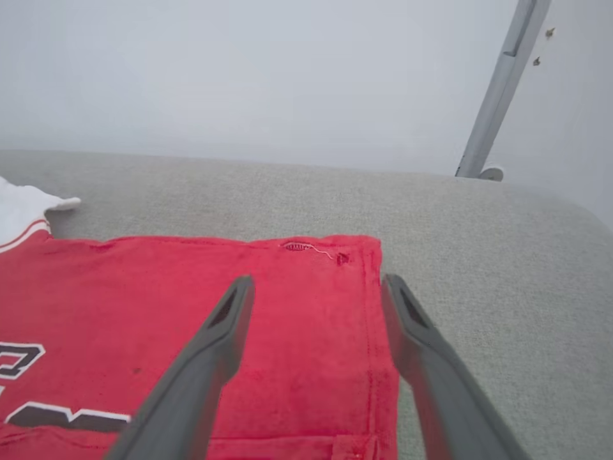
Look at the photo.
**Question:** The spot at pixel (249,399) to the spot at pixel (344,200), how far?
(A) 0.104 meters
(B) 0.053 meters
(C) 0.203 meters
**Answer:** C

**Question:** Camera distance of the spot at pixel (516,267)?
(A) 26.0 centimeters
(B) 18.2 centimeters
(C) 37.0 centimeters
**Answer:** A

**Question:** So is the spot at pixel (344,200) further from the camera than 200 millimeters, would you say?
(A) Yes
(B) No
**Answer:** A

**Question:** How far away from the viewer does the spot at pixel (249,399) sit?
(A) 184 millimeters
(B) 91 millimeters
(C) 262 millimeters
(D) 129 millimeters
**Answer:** A

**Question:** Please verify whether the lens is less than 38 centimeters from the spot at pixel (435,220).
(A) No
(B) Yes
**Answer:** B

